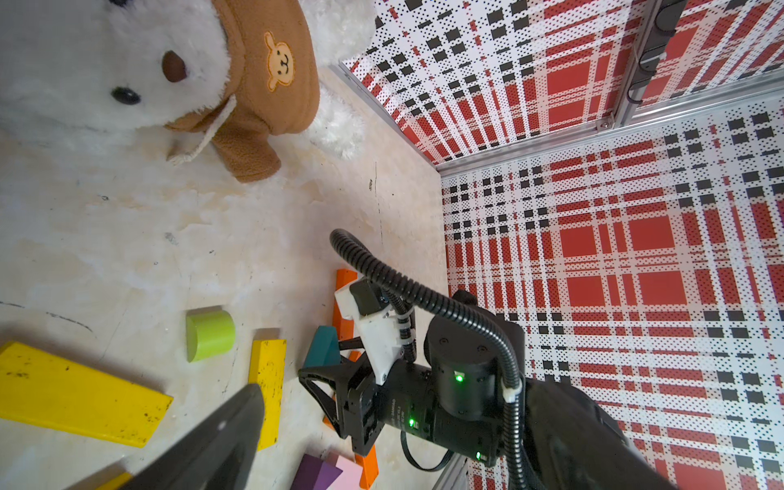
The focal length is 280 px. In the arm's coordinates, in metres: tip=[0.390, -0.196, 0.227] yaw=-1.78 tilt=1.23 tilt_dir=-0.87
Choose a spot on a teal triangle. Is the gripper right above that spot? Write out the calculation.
Teal triangle: pixel (323, 347)
Where the gripper would land: (137, 378)
Error right in the image: about 0.160 m
Error up in the image: about 0.023 m
Image right, in the arm's axes = (cos(yaw), sin(yaw)) = (cos(-1.78), sin(-1.78)) = (-0.208, -0.978)
Image up, in the arm's axes = (-sin(yaw), cos(yaw)) = (0.978, -0.208)
Move = error right * image right + error up * image up = 0.160 * (-0.208, -0.978) + 0.023 * (0.978, -0.208) = (-0.011, -0.161) m
Goal = tip + move = (0.390, -0.196) + (-0.011, -0.161) = (0.379, -0.357) m
Distance to move = sqrt((-0.011)^2 + (-0.161)^2) = 0.161 m
Lined up (within 0.02 m)? 0.161 >= 0.02, so no
